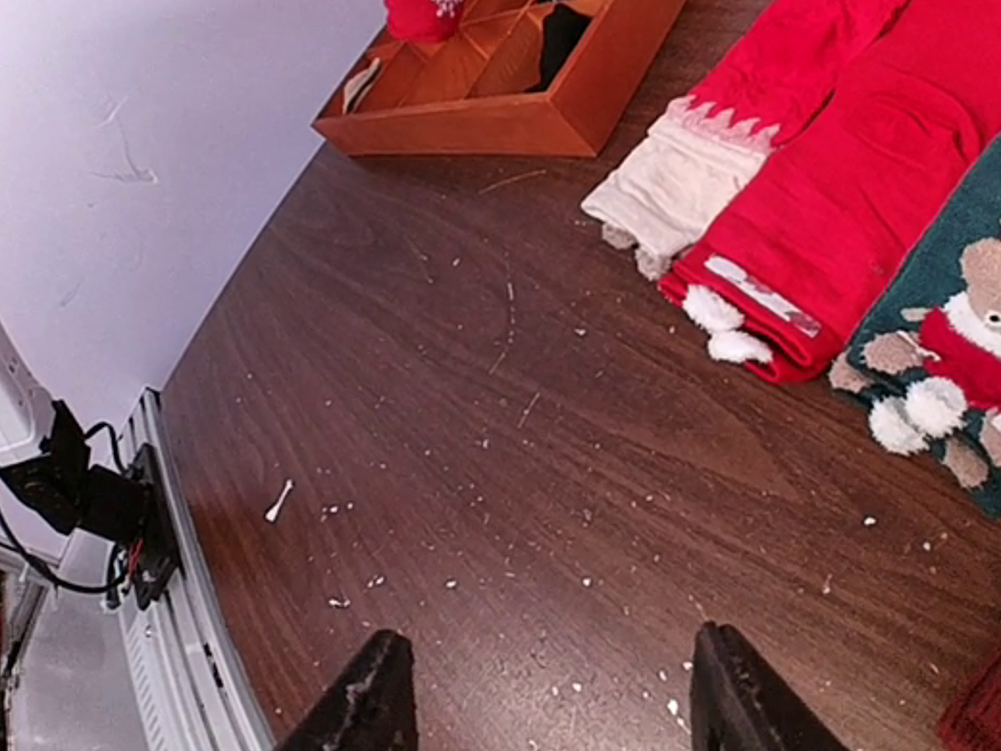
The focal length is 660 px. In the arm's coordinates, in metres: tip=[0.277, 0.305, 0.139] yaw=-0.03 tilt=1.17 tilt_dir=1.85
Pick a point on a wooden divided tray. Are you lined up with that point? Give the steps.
Wooden divided tray: pixel (487, 114)
Going straight down, the gripper lands at: (791, 683)
Gap right in the picture ≈ -0.099 m
Gap up in the picture ≈ 0.319 m
Picture right, in the arm's axes = (cos(yaw), sin(yaw)) = (cos(-0.03), sin(-0.03)) = (1.000, -0.030)
Picture up, in the arm's axes = (-sin(yaw), cos(yaw)) = (0.030, 1.000)
Move = gap right × picture right + gap up × picture up = -0.099 × (1.000, -0.030) + 0.319 × (0.030, 1.000) = (-0.089, 0.322) m
New position = tip + move = (0.277, 0.305) + (-0.089, 0.322) = (0.188, 0.627) m
Length of the move = √((-0.089)² + 0.322²) = 0.334 m
Lined up (within 0.02 m)? 0.334 ≥ 0.02, so no
